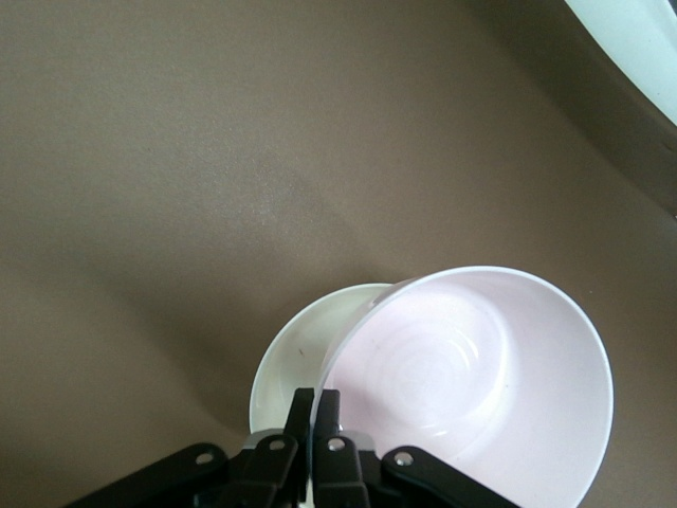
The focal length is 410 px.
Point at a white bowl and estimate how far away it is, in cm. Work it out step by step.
Location: (300, 343)
Opposite edges: (250, 426), (351, 286)
Span in pixels = sqrt((351 - 250)^2 + (426 - 286)^2) = 173 px
True span: about 9.3 cm
Depth = focal length * true span / span in pixels = 410 * 9.3 / 173 = 22.0 cm
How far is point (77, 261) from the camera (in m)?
0.203
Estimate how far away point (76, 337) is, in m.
0.205
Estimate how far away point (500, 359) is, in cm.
19.2
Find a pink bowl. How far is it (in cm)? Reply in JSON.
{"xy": [476, 385], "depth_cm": 19.5}
